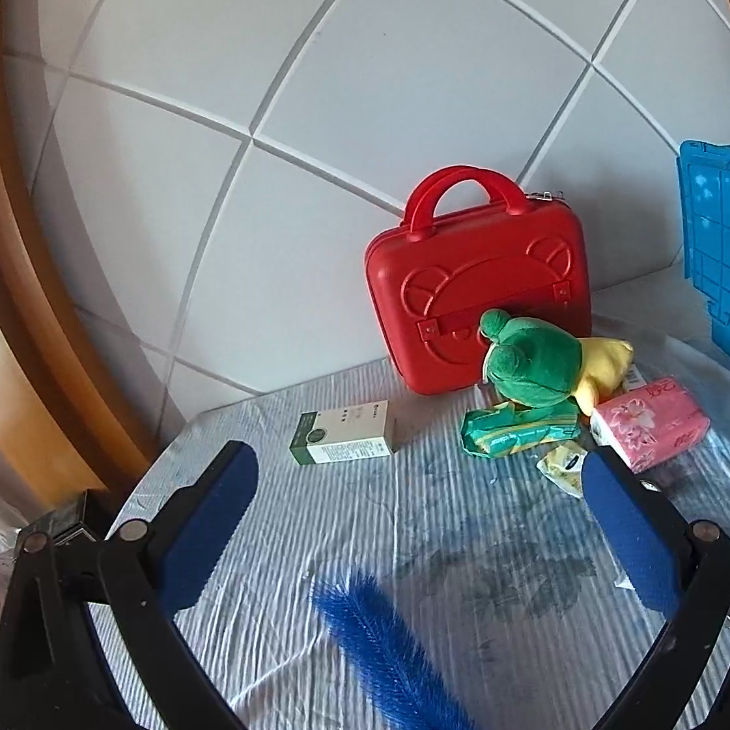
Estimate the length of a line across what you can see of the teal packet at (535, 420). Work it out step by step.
Actual size ≈ 14.1 cm
Opposite edges: (461, 440), (578, 410)
Size in pixels = √((578 - 461)² + (440 - 410)²) = 121 px
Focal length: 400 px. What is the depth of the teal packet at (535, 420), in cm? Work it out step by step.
Distance = focal length · actual size / size in pixels = 400 · 14.1 / 121 = 46.6 cm
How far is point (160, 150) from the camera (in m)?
0.496
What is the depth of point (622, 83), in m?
0.561
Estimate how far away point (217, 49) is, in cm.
44.5
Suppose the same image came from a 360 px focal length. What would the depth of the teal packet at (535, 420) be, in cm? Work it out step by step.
Distance = focal length · actual size / size in pixels = 360 · 14.1 / 121 = 42.0 cm
